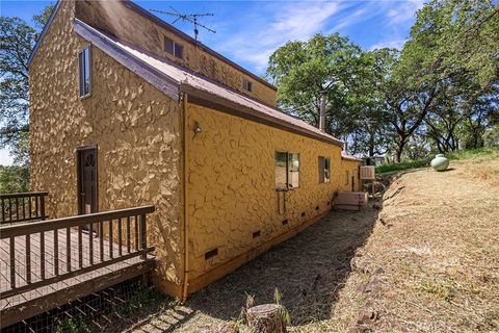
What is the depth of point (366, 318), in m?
2.80
